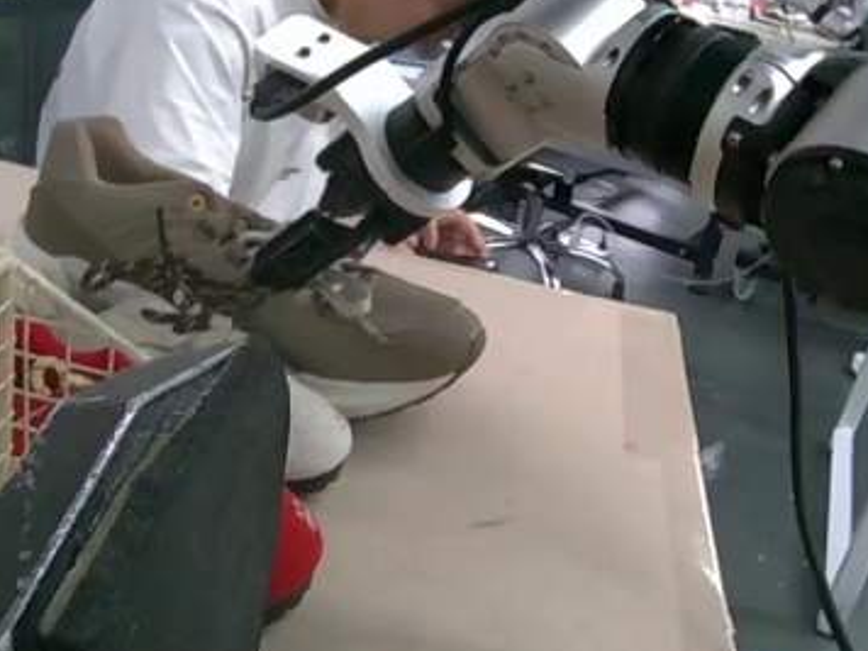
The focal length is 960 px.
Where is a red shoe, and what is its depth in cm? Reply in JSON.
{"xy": [301, 564], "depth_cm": 34.3}
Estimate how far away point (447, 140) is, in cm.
40.4
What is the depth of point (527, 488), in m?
0.45
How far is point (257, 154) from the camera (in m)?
0.95
